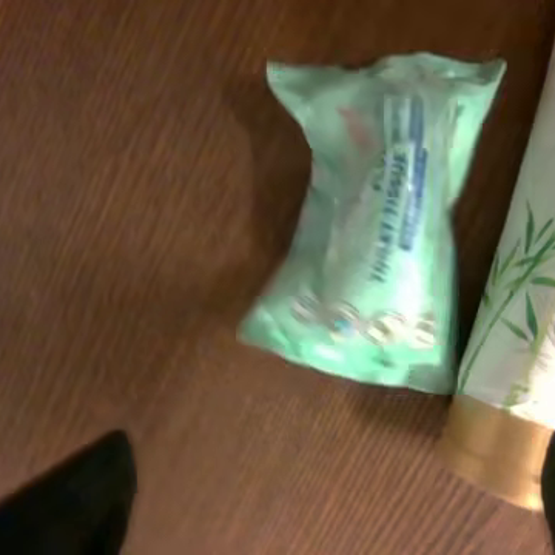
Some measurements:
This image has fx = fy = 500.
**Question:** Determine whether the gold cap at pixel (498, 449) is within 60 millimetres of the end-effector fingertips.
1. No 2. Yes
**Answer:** 1

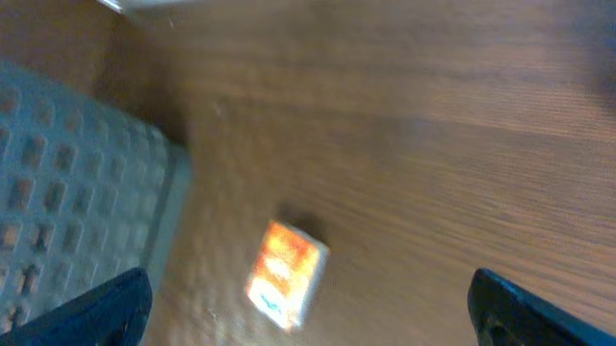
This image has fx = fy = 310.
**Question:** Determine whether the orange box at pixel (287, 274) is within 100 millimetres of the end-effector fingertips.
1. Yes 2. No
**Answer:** 2

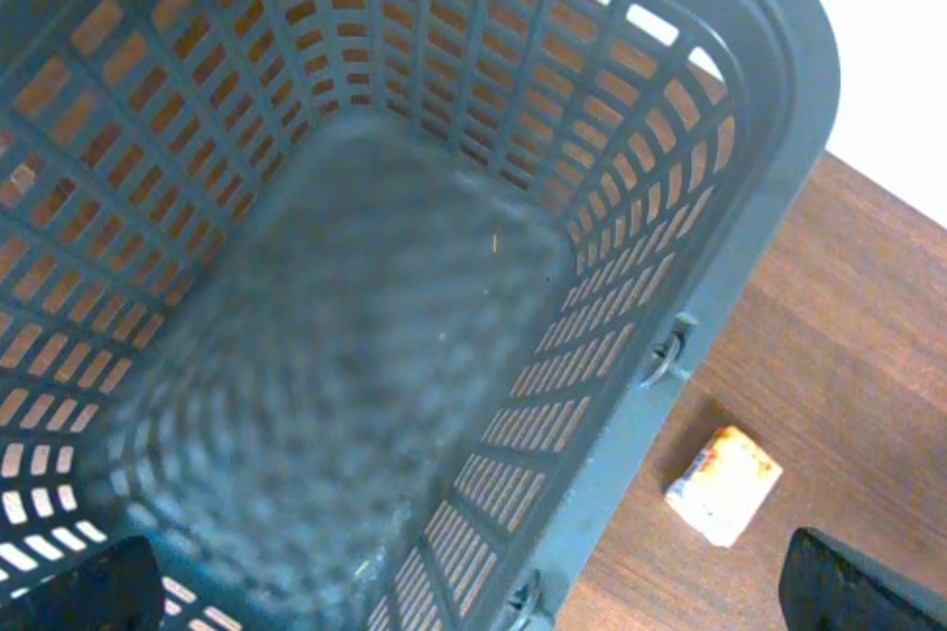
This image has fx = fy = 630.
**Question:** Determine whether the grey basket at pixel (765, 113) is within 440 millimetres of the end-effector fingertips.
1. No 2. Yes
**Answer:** 2

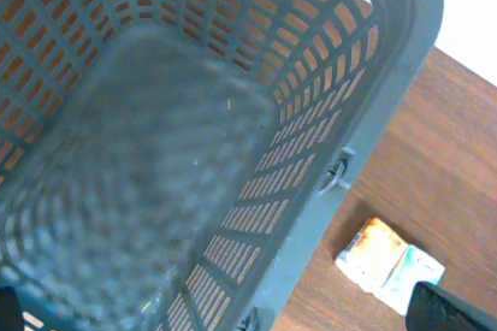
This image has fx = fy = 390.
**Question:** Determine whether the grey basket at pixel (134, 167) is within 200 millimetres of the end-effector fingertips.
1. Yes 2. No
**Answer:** 2

